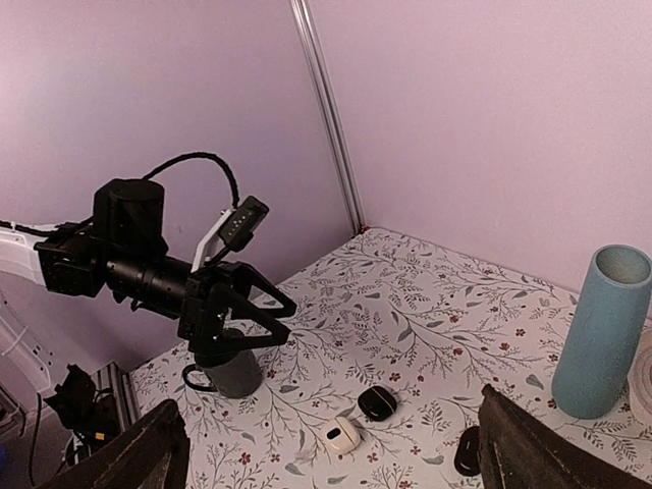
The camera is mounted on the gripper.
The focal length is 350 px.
- Tell me the distance from the viewpoint to point <420, 261>.
A. 0.733 m B. 0.416 m
- A. 0.733 m
- the camera and point <58, 379> less than 0.9 m apart?
A. Yes B. No
- A. Yes
- How far away does point <548, 28> sit from the point where this was shot?
A. 1.628 m B. 0.757 m C. 0.352 m D. 3.499 m
- C. 0.352 m
- Point <344, 46> — depth?
A. 1.143 m B. 0.692 m C. 1.889 m D. 3.122 m
- B. 0.692 m
